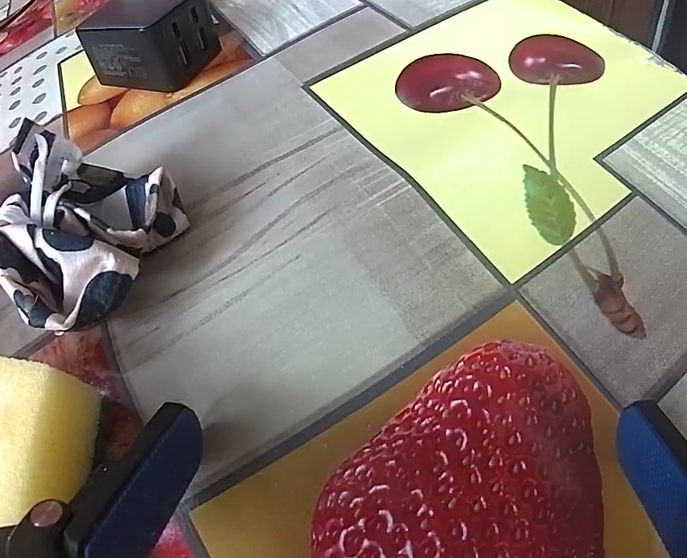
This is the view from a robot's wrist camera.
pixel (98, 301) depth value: 12.4 cm.
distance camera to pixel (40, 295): 11.8 cm.
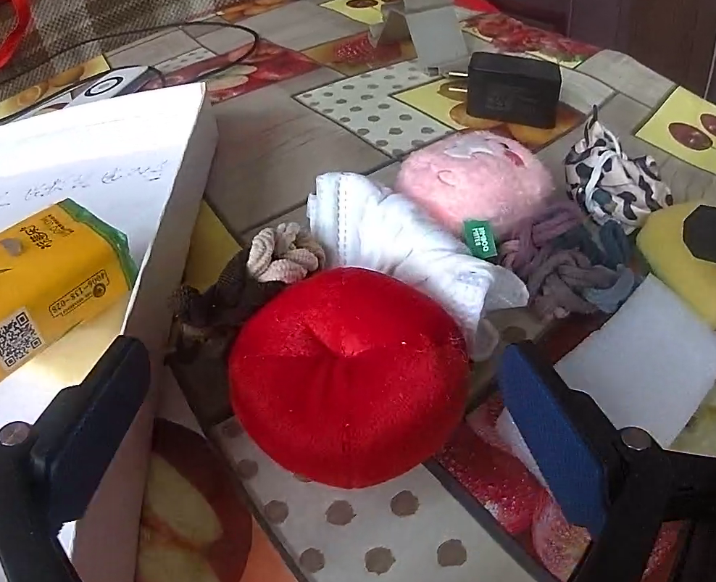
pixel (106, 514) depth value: 9.8 cm.
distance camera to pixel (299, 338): 11.9 cm.
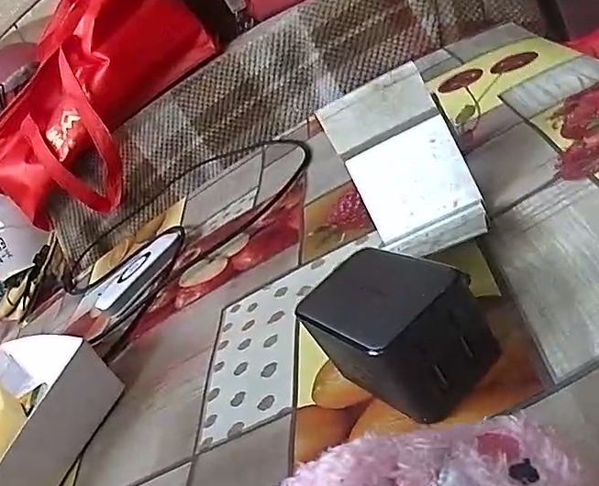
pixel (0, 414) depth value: 29.6 cm.
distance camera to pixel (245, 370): 27.1 cm.
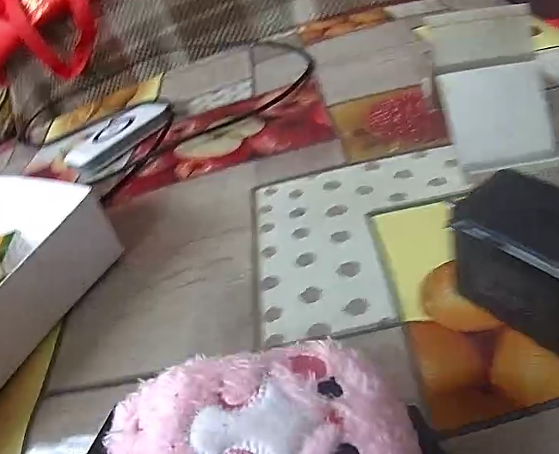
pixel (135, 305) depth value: 21.7 cm.
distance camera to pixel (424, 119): 28.3 cm.
